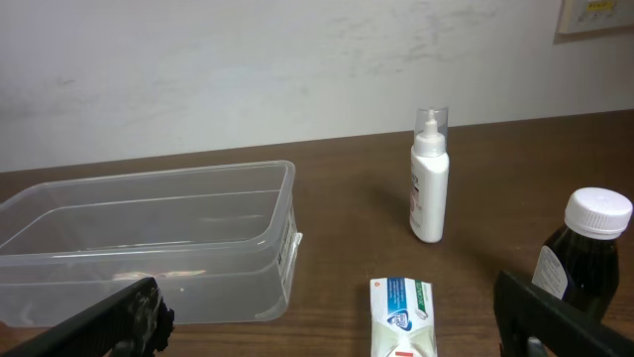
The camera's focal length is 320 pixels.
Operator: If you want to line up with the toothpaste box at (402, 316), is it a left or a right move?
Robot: Right
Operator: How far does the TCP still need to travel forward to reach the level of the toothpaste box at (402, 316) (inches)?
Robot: 3.9 in
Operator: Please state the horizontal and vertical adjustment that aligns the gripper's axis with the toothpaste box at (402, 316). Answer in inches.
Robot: Right 2.5 in, down 4.7 in
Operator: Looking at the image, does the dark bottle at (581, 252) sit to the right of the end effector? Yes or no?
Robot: Yes
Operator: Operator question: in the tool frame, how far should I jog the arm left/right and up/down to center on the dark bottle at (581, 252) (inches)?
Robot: Right 6.8 in, down 2.3 in
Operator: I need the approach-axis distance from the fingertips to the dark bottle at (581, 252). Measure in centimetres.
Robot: 9.7 cm
